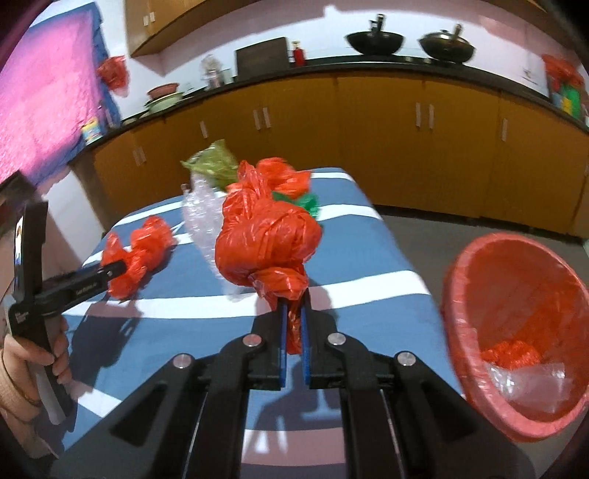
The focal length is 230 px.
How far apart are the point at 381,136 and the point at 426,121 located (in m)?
0.226

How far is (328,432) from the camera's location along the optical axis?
0.110 meters

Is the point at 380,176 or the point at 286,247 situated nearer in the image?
the point at 286,247

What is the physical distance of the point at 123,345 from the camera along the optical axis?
0.178m

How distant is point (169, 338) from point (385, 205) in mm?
1235

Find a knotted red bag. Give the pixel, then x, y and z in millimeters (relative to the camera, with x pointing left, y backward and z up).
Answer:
(265,251), at (13, -103, -5)

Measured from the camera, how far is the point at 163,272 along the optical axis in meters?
0.268

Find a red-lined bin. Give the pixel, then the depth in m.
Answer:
(457, 295), 0.169 m

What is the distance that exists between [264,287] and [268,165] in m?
0.186

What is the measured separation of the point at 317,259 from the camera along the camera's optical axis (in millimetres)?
244

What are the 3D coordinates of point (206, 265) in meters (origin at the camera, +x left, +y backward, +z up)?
(0.108, -0.268, -0.031)

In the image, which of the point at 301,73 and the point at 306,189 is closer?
the point at 306,189

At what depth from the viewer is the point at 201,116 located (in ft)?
3.643

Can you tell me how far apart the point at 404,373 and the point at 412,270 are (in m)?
0.176

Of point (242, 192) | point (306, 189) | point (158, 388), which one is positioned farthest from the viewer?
point (306, 189)

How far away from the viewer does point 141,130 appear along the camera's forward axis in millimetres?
1069

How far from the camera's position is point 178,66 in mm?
1430

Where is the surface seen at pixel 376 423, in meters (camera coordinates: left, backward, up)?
(-0.021, -0.041, -0.046)

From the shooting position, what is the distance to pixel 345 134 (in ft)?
3.057
